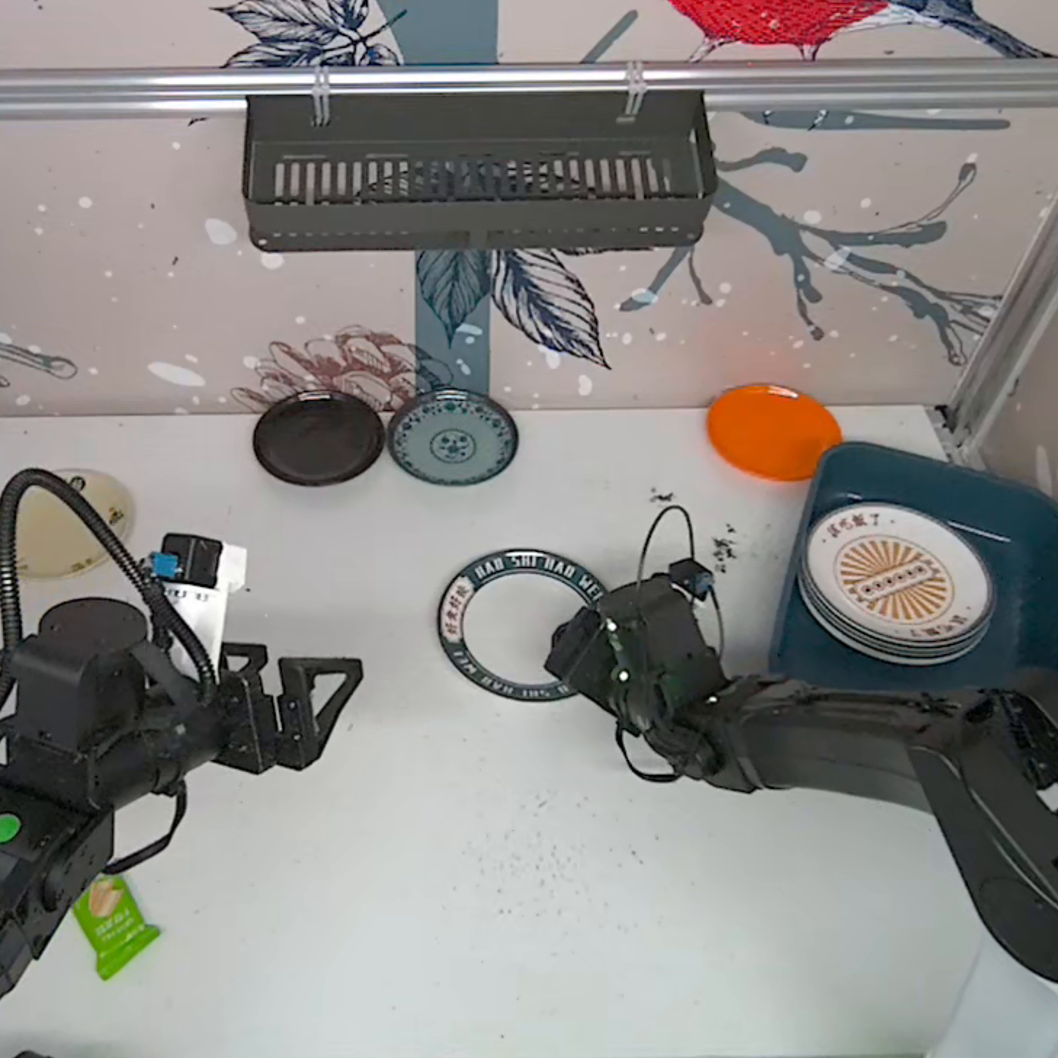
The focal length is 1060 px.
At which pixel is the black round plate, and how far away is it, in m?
(314, 439), 1.302 m
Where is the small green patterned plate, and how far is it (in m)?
(443, 433), 1.211 m
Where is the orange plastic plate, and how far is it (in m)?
(781, 433), 1.205 m
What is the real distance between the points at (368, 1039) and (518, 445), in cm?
63.2
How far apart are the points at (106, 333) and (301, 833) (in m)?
0.593
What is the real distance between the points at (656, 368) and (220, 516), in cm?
52.8
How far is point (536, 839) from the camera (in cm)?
91.2
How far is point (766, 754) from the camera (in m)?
0.672
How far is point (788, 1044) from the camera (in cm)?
81.5
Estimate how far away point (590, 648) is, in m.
0.881
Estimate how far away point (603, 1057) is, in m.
0.808
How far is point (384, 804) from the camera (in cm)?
93.3
